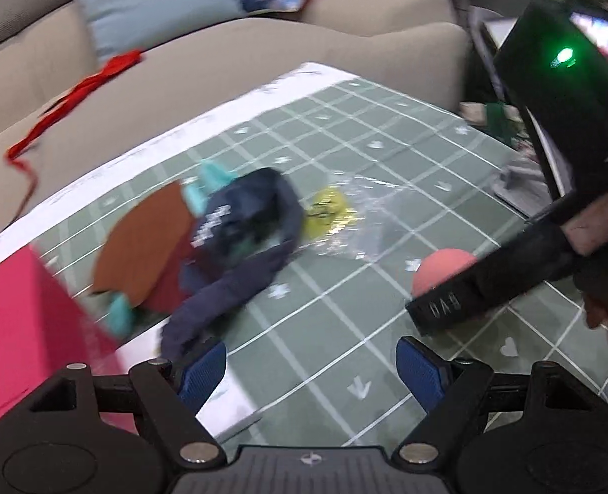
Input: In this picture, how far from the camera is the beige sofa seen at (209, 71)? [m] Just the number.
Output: 0.633
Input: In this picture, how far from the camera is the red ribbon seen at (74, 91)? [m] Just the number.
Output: 0.651
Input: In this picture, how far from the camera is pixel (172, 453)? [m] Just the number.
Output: 0.057
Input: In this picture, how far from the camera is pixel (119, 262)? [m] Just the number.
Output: 0.275
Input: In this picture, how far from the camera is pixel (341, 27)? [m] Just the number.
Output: 0.778
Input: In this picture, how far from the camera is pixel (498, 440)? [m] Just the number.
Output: 0.055
